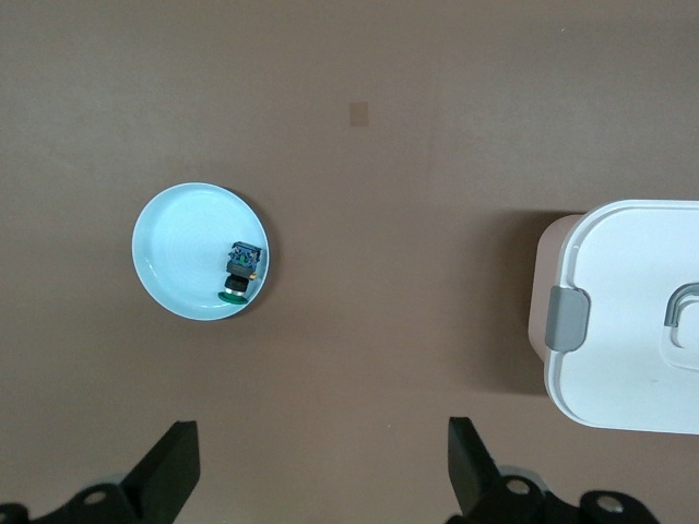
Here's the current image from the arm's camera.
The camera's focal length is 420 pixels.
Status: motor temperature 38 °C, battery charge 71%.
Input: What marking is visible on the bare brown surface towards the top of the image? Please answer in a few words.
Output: A small, darker brown square
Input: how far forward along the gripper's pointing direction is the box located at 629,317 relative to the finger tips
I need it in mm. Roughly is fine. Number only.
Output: 252
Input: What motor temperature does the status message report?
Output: The reported motor temperature is 38 °C.
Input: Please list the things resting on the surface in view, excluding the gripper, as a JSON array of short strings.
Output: ["round light blue plate", "small dark toy-like object with a green end", "lidded white container with grey latch"]
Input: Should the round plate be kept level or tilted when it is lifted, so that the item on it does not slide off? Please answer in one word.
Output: Level
